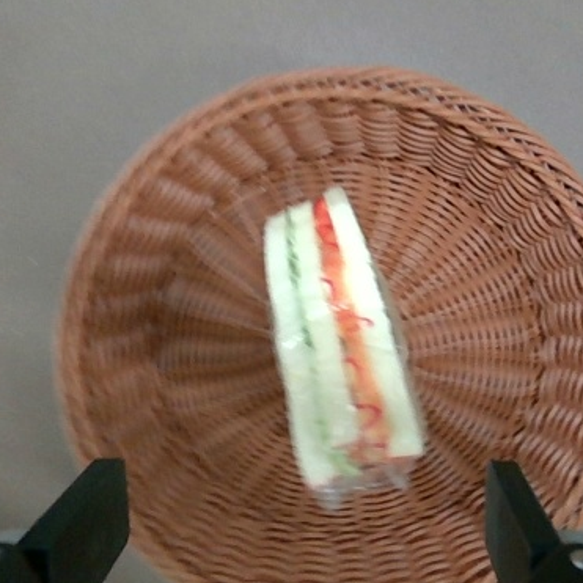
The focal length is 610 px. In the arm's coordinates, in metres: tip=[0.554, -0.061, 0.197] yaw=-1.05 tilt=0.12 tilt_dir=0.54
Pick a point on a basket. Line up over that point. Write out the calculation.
Basket: at (527, 253)
Where the gripper would land: (324, 400)
Gap right in the image ≈ 0.108 m
Gap up in the image ≈ 0.054 m
Image right, in the arm's axes = (cos(yaw), sin(yaw)) = (cos(-1.05), sin(-1.05)) = (0.498, -0.867)
Image up, in the arm's axes = (-sin(yaw), cos(yaw)) = (0.867, 0.498)
Move = gap right * image right + gap up * image up = 0.108 * (0.498, -0.867) + 0.054 * (0.867, 0.498) = (0.101, -0.067) m
Goal = tip + move = (0.554, -0.061) + (0.101, -0.067) = (0.655, -0.128) m
Distance to move = sqrt(0.101^2 + (-0.067)^2) = 0.121 m
Lined up already (within 0.02 m)? 0.121 >= 0.02, so no
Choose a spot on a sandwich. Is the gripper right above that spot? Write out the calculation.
Sandwich: at (338, 346)
Where the gripper would land: (324, 400)
Gap right in the image ≈ 0.006 m
Gap up in the image ≈ 0.019 m
Image right, in the arm's axes = (cos(yaw), sin(yaw)) = (cos(-1.05), sin(-1.05)) = (0.498, -0.867)
Image up, in the arm's axes = (-sin(yaw), cos(yaw)) = (0.867, 0.498)
Move = gap right * image right + gap up * image up = 0.006 * (0.498, -0.867) + 0.019 * (0.867, 0.498) = (0.019, 0.004) m
Goal = tip + move = (0.554, -0.061) + (0.019, 0.004) = (0.573, -0.057) m
Distance to move = sqrt(0.019^2 + 0.004^2) = 0.019 m
Lined up (within 0.02 m)? 0.019 < 0.02, so yes
